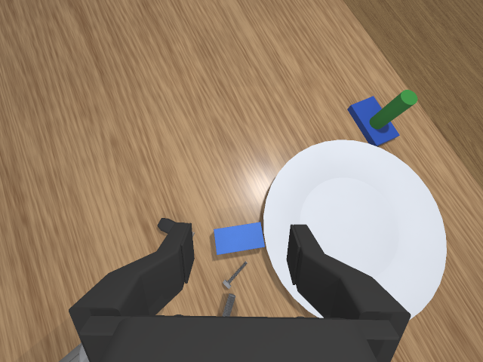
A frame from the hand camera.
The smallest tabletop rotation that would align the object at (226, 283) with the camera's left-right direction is 46 deg.
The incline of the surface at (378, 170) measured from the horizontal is 16 deg.
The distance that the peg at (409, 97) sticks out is 6 cm.
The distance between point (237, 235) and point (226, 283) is 5 cm.
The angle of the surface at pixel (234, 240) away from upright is 90 deg.
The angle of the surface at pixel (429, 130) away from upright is 90 deg.
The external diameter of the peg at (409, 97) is 2 cm.
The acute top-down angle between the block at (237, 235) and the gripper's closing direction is 10 deg.
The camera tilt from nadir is 15 deg.
